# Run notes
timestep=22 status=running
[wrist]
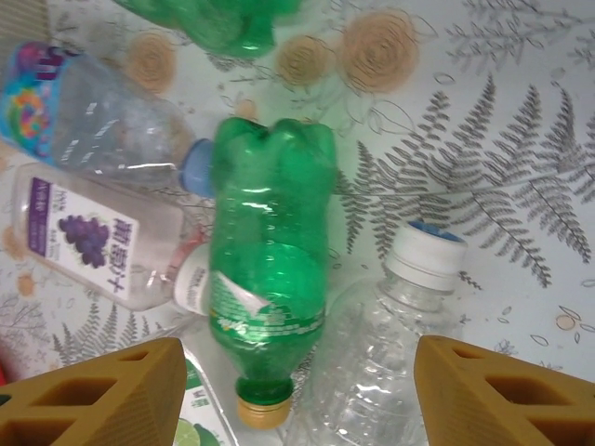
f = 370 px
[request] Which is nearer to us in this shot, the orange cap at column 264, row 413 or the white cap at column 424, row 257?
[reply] The white cap
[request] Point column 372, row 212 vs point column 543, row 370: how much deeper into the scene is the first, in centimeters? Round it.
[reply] 13 centimetres
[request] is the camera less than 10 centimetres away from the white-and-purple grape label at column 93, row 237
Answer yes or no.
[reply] No
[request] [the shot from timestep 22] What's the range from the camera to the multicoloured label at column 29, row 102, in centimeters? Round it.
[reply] 21 centimetres
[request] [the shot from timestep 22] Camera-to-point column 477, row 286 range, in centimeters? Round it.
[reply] 18 centimetres
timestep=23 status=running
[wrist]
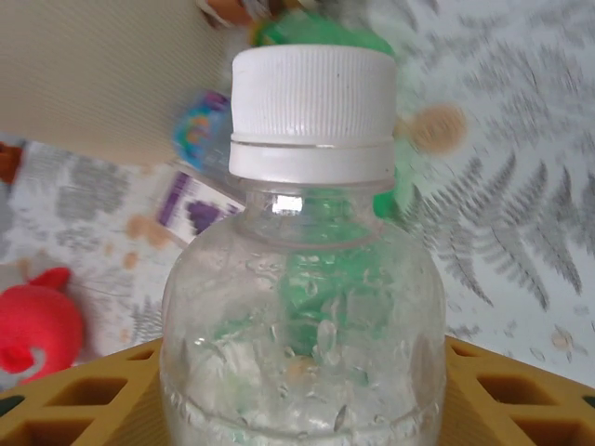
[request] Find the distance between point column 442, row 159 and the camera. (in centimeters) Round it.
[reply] 27 centimetres
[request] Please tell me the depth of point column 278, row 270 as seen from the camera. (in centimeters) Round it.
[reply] 7 centimetres
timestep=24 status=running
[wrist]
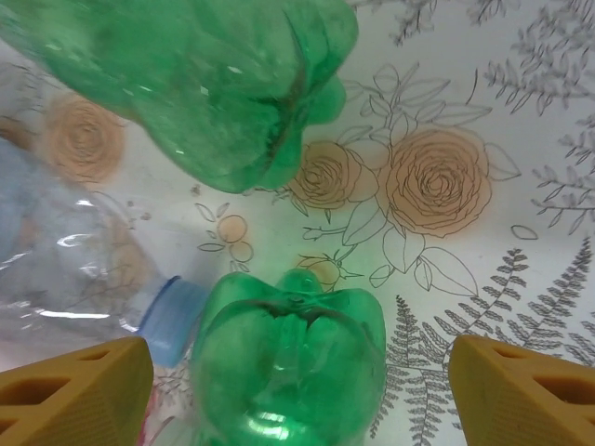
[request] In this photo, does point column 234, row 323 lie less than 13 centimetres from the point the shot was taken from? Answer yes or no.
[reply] Yes
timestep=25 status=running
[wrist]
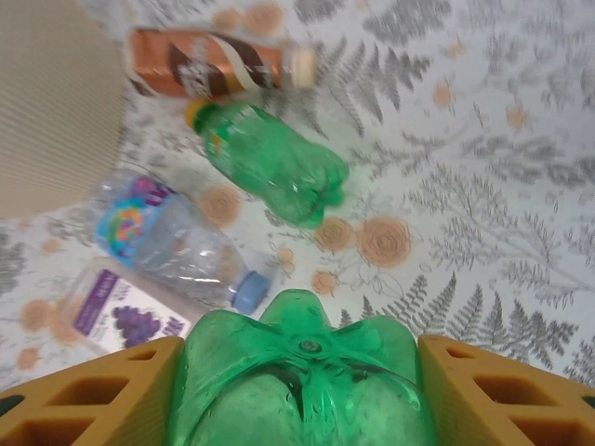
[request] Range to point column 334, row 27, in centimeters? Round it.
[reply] 34 centimetres
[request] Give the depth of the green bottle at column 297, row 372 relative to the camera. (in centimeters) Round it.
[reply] 7 centimetres
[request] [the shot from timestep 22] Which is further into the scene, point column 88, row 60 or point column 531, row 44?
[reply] Point column 88, row 60
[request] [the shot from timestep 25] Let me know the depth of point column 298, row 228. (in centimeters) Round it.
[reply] 30 centimetres
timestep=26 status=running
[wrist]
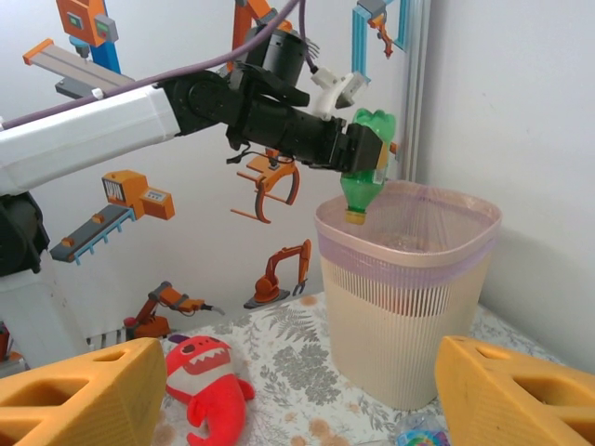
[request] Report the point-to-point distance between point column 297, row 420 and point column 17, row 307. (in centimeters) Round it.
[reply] 42 centimetres
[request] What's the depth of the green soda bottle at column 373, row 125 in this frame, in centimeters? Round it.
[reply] 50 centimetres
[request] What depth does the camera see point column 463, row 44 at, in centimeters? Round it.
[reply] 79 centimetres
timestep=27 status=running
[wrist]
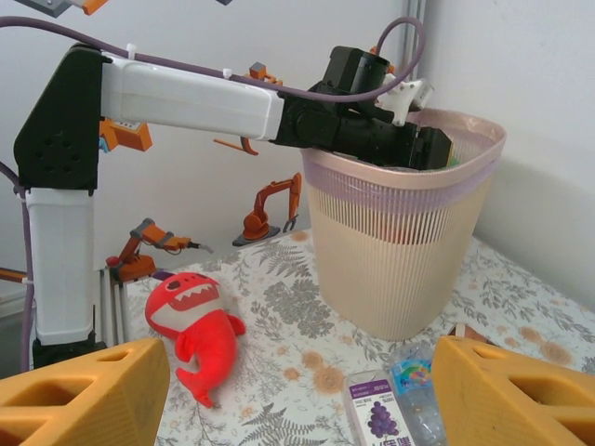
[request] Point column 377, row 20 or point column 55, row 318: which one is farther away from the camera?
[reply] Point column 377, row 20
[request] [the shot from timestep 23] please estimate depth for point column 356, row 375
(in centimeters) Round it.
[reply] 6 centimetres
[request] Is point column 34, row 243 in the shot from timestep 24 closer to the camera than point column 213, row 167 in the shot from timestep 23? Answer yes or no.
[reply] Yes
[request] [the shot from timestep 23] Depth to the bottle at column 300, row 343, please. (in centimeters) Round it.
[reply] 6 centimetres
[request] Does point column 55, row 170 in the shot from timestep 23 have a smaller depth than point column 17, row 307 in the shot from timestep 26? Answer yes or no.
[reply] No
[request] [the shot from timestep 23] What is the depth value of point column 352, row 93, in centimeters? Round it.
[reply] 6 centimetres
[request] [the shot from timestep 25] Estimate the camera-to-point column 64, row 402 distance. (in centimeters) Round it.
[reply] 7 centimetres
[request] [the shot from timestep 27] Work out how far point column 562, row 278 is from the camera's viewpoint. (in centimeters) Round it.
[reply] 69 centimetres
